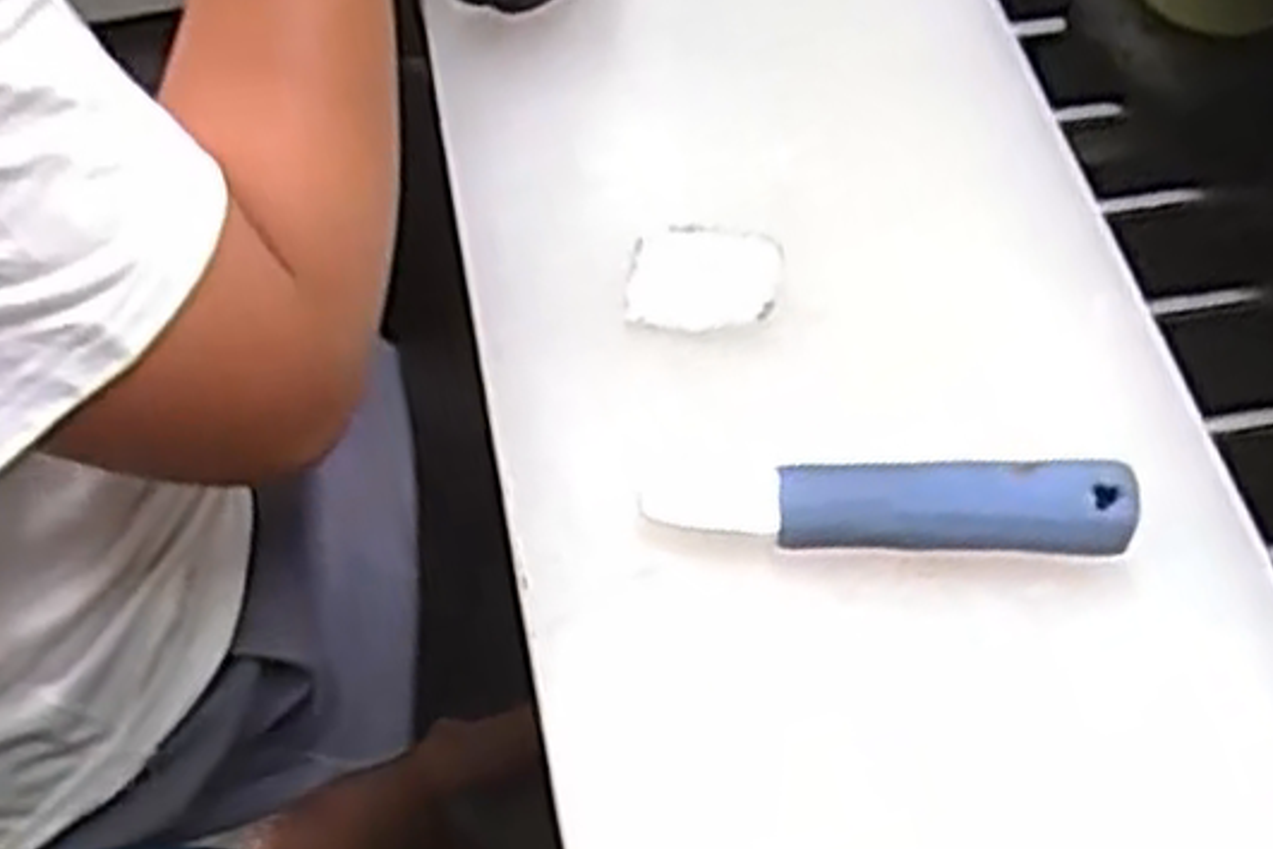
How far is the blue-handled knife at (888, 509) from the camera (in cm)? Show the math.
Edges: (642, 509), (1140, 509)
True span across the view ~ 16.3 cm
Span in pixels = 1140 - 642 = 498 px
Focal length ~ 1630 px
Distance from the camera = focal length * true span / span in pixels = 1630 * 16.3 / 498 = 53.4 cm
